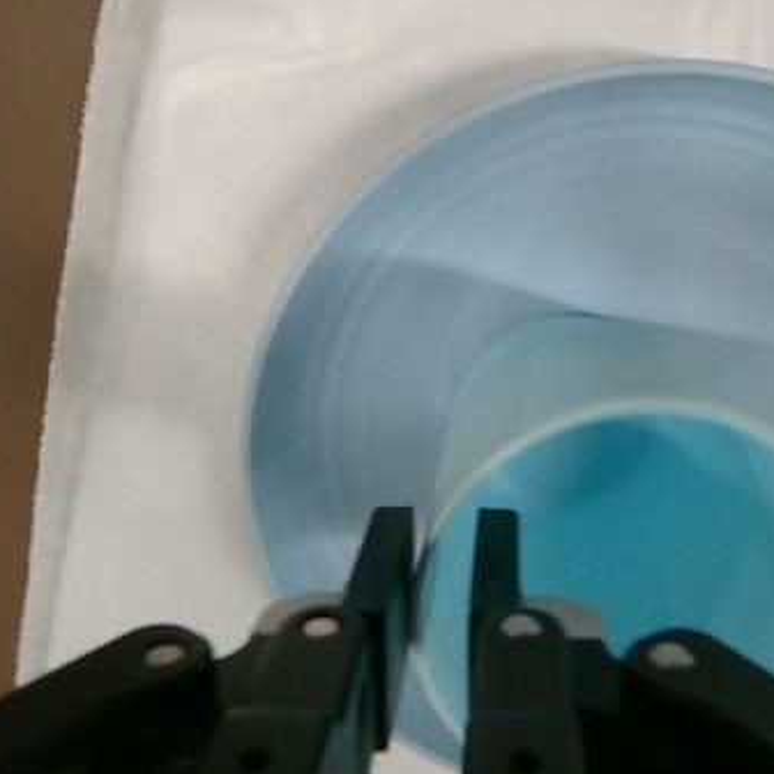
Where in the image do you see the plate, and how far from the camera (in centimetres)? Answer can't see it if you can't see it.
724,215, 22.2 centimeters
